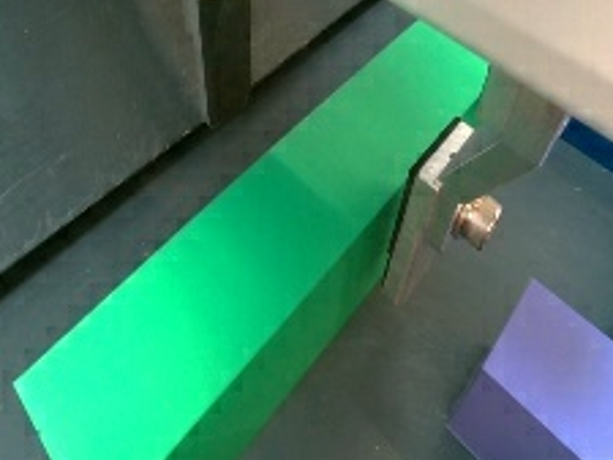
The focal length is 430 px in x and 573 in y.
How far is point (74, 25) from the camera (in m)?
0.157
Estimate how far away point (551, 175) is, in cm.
18.3
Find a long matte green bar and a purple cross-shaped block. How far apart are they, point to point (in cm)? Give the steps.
Long matte green bar: at (143, 409), depth ≈ 9.7 cm
Purple cross-shaped block: at (551, 409), depth ≈ 10.3 cm
Offset across the image ≈ 9.8 cm
Depth offset = 10.3 − 9.7 = 0.6 cm
Total distance = √(offset across the image² + depth offset²) = √(9.8² + 0.6²) = 9.8 cm
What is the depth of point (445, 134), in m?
0.121
